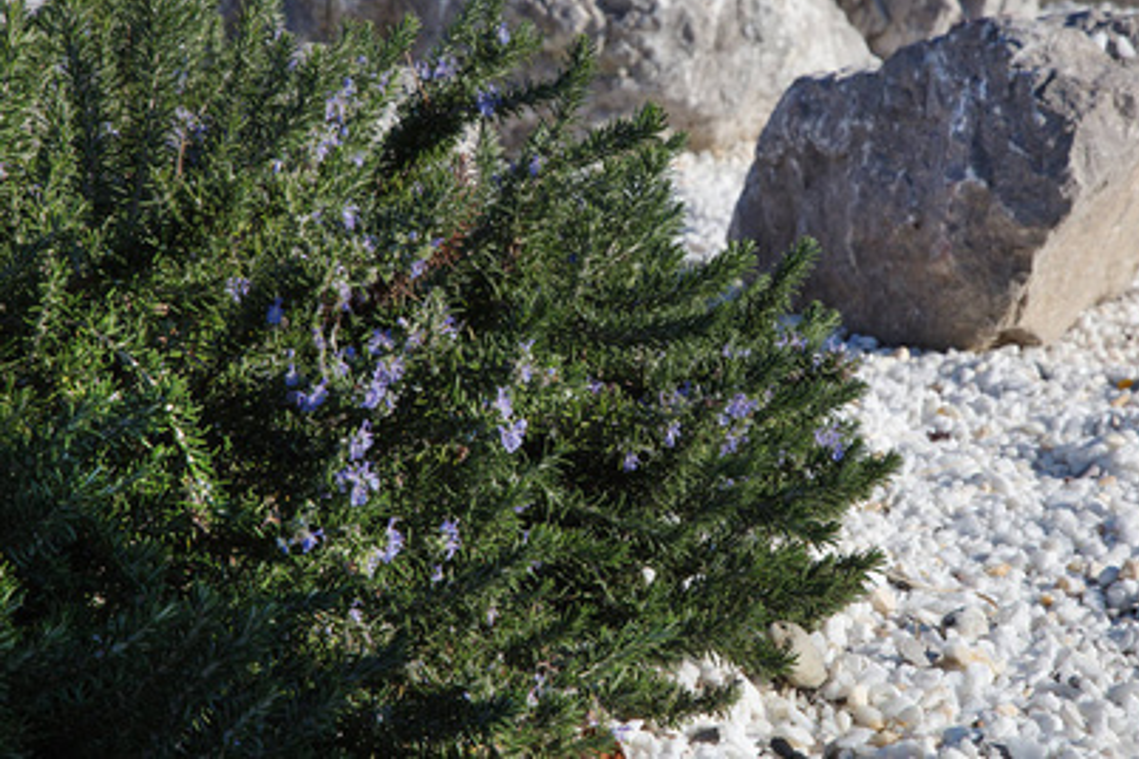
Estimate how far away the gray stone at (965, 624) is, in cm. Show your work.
Endpoints: (942, 621), (989, 621)
True size ≈ 12.6 cm
Size in pixels = 989 - 942 = 47 px
Focal length ≈ 1160 px
Depth = focal length × true size / size in pixels = 1160 × 12.6 / 47 = 311.0 cm
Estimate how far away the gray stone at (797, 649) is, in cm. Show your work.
Endpoints: (789, 622), (813, 690)
True size ≈ 17.0 cm
Size in pixels = √((813 - 789)² + (690 - 622)²) = 72 px
Depth = focal length × true size / size in pixels = 1160 × 17.0 / 72 = 273.9 cm
